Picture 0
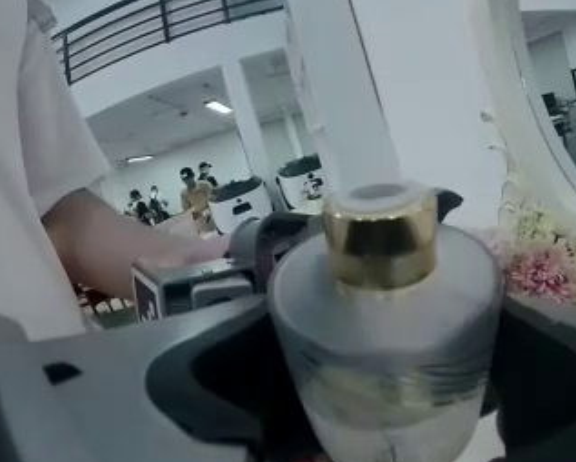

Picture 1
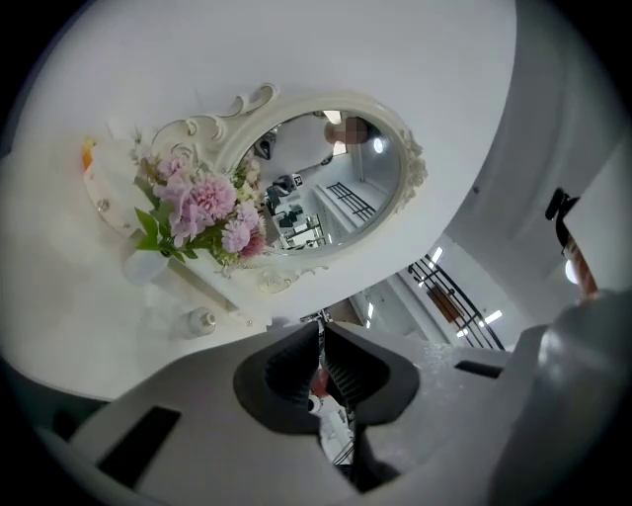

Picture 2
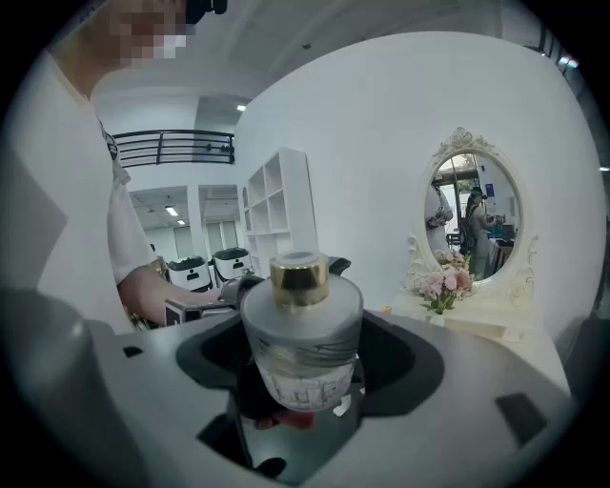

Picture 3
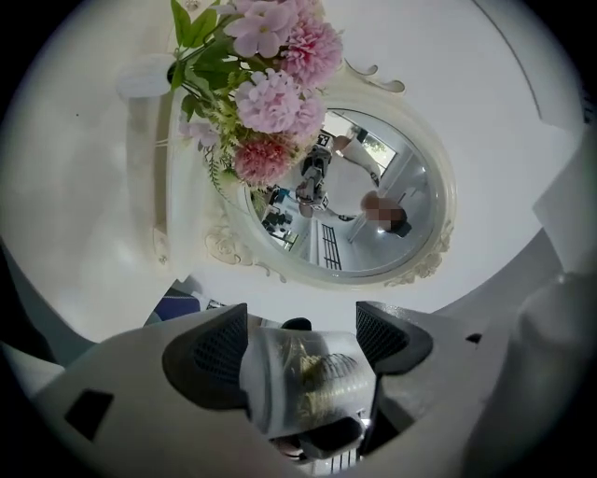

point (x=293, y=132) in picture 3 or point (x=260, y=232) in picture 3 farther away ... point (x=260, y=232) in picture 3
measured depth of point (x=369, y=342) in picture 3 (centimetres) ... 7
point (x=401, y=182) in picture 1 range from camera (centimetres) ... 45
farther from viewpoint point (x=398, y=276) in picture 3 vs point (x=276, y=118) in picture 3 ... point (x=398, y=276) in picture 3
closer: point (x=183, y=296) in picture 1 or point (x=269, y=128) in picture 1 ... point (x=269, y=128) in picture 1
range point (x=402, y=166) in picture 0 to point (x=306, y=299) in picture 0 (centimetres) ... 101
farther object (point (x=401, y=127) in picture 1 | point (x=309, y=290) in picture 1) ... point (x=309, y=290) in picture 1
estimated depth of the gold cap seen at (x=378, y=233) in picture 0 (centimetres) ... 6
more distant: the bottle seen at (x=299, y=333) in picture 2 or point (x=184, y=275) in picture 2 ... point (x=184, y=275) in picture 2
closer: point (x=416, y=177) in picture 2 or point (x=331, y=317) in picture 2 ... point (x=331, y=317) in picture 2
